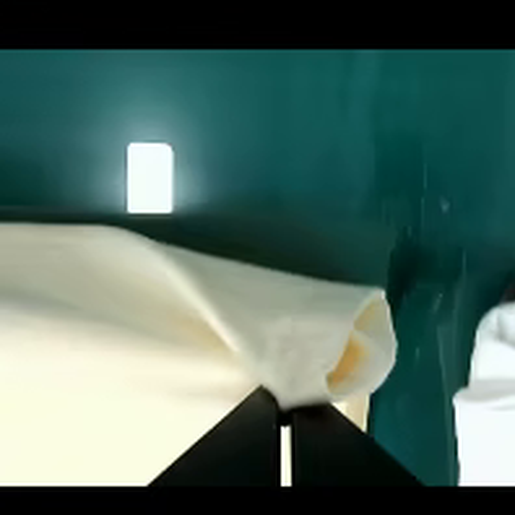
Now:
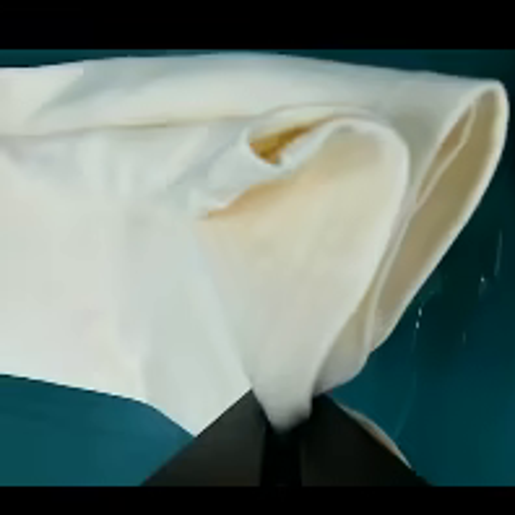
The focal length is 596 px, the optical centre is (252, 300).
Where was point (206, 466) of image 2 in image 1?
on the gripper
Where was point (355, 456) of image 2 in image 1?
on the gripper
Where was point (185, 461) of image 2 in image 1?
on the gripper
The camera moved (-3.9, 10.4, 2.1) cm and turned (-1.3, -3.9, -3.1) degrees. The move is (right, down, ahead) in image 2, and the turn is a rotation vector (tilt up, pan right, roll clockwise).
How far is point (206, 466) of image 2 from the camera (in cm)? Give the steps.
In image 1: it moves with the camera, so can't triangulate
Depth by eye ≈ 11.2 cm
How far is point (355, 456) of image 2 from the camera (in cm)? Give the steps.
In image 1: it moves with the camera, so can't triangulate
Depth by eye ≈ 11.5 cm
